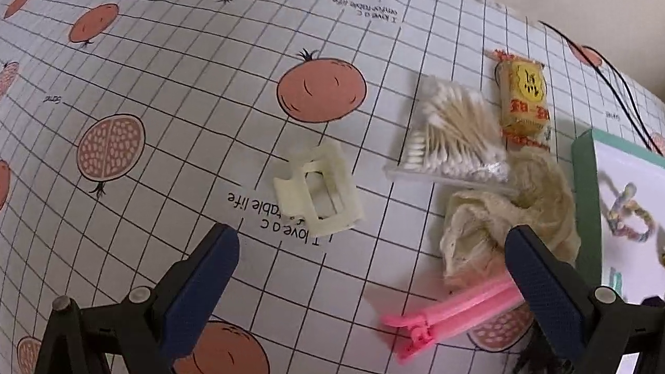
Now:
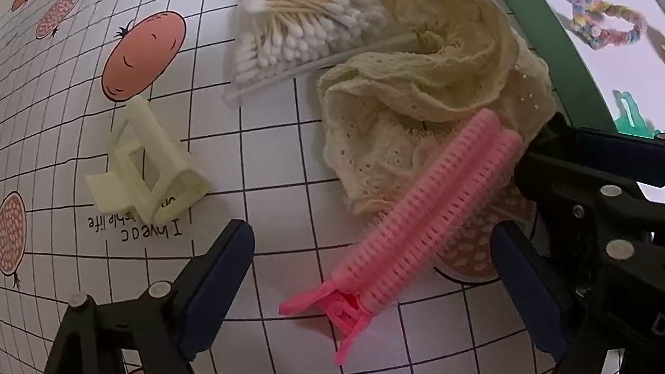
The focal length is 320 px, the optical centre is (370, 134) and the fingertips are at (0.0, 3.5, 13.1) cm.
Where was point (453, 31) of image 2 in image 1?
[540, 200]
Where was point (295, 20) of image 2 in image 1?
[457, 146]
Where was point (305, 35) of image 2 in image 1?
[462, 162]
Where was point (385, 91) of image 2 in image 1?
[493, 223]
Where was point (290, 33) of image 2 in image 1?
[453, 155]
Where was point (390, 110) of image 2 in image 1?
[488, 233]
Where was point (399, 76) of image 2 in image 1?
[503, 218]
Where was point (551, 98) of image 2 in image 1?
[573, 263]
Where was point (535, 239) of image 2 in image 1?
[524, 337]
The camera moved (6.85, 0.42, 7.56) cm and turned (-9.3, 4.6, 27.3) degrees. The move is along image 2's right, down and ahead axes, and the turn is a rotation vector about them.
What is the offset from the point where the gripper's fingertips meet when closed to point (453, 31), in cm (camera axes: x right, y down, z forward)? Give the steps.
In image 1: (540, 200)
Lens distortion: too large to triangulate
Depth by eye ≈ 13.6 cm
Right of the camera ≈ 3.7 cm
Down from the camera ≈ -4.6 cm
From the fingertips = (right, down, depth) − fingertips = (3.7, -4.6, 13.6) − (0.0, 3.5, 13.1) = (3.7, -8.1, 0.5) cm
Would closing now pinch that exact spot? no
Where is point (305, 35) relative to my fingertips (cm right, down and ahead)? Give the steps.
In image 1: (462, 162)
Lens distortion: small
Corrected for the turn = (462, 162) rotated by (9.3, -4.6, -27.3) degrees = (427, 73)
Parallax in x = 427 − 305 = 122 px
Pixels from centre = 427 − 370 = 57 px
Depth = (focal length × move right − pixels from centre × move ahead) ÷ parallax = (320 × 6.85 − 57 × 7.56) ÷ 122 = (2192 − 430.92) ÷ 122 = 1761.08 ÷ 122 = 14.4 cm
Right of the camera ≈ -3.0 cm
Down from the camera ≈ -4.7 cm
From the fingertips = (right, down, depth) − fingertips = (-3.0, -4.7, 14.4) − (0.0, 3.5, 13.1) = (-3.0, -8.2, 1.3) cm
Would closing now pinch that exact spot? no
